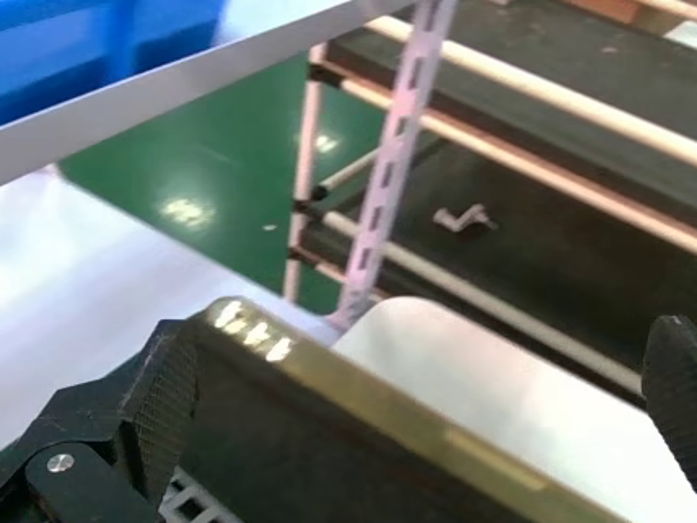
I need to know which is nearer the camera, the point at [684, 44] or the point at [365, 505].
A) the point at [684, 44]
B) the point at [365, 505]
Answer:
B
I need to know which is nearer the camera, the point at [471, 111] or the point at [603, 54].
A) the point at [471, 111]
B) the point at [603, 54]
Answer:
A
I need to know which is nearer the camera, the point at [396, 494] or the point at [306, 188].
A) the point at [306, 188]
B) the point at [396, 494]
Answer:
B
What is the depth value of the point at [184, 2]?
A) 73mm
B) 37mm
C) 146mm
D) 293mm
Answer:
D
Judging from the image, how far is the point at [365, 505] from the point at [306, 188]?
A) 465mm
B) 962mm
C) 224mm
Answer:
B
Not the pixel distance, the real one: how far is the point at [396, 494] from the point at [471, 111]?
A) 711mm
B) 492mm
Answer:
A
